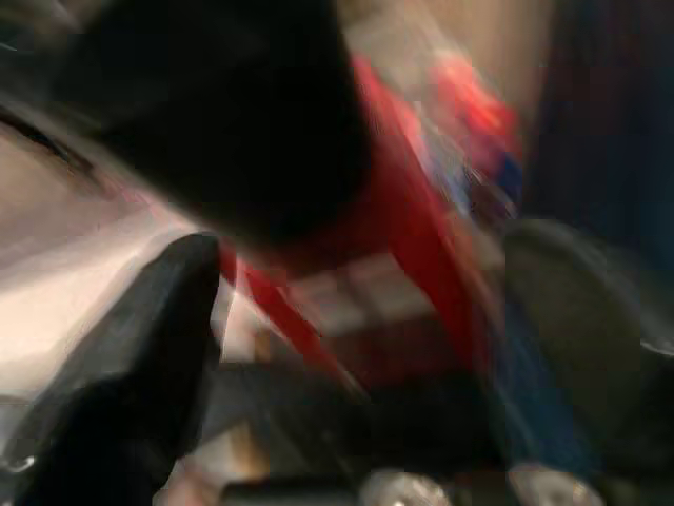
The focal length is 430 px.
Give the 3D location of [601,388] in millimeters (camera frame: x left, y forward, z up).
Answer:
(-44, 71, -23)

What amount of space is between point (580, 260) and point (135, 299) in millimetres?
77

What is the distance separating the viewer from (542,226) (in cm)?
9.2

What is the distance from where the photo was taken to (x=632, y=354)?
0.063 metres

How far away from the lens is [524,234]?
0.096 metres

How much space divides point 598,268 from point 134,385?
0.076 m

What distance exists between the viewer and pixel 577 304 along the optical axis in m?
0.077

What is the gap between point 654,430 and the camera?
63mm

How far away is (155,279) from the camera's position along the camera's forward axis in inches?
2.84

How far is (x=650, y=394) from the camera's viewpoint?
0.062 meters

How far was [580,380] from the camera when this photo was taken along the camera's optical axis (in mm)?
76

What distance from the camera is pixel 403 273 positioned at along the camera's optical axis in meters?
0.570

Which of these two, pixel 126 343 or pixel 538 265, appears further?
pixel 538 265

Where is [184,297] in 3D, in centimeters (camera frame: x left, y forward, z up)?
(2.6, 7.4, -0.8)

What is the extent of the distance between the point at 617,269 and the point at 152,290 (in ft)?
0.255

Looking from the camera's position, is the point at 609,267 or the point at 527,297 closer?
the point at 609,267

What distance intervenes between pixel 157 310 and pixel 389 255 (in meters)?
0.462

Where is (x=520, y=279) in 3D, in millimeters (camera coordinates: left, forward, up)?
(-42, 99, -7)

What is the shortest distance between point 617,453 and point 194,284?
0.244ft
